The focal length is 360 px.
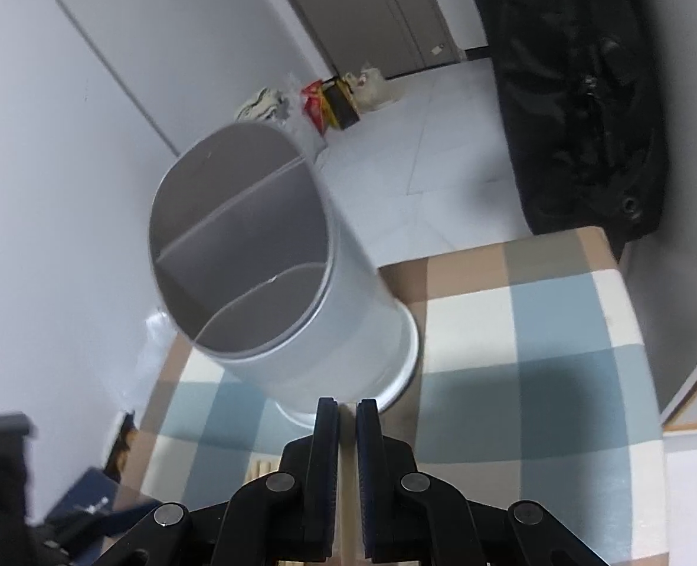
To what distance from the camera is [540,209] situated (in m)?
0.35

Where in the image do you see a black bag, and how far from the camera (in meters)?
(575,83), 0.209 meters

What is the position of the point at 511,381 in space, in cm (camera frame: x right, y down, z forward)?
(9.8, 5.8, 19.7)

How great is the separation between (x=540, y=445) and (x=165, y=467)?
301 mm

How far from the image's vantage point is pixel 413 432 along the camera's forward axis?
20.5 centimetres

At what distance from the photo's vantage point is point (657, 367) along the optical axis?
0.33m

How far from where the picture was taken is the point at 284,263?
210 mm

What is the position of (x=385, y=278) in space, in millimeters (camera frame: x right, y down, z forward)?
(31, -4, 307)

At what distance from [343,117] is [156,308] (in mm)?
1297

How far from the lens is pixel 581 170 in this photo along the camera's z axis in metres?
0.27

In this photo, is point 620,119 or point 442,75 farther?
point 442,75

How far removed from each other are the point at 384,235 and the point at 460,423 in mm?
875

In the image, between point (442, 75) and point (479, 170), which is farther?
point (442, 75)

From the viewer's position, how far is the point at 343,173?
142.3 centimetres

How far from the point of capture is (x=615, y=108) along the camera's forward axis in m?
0.20

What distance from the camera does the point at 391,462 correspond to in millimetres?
80

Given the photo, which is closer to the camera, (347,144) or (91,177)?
(91,177)

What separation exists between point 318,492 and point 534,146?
1.092 ft
